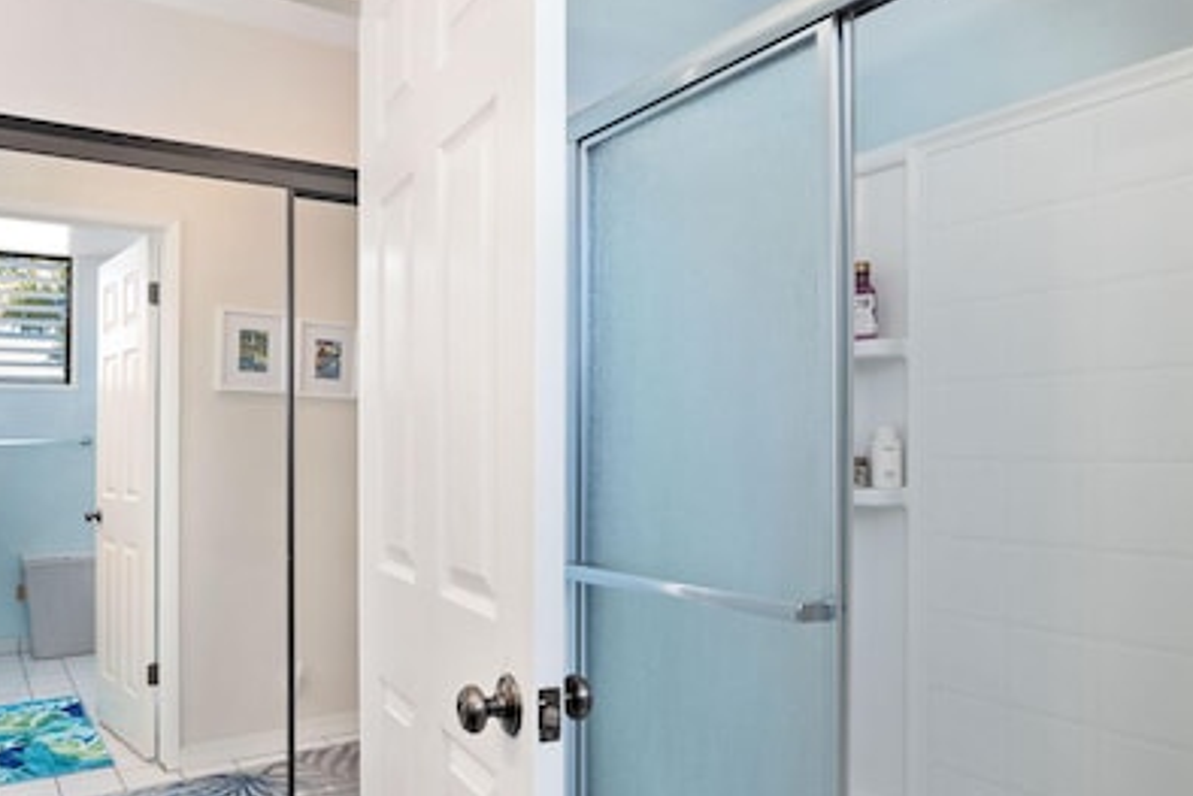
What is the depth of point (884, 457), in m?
2.117
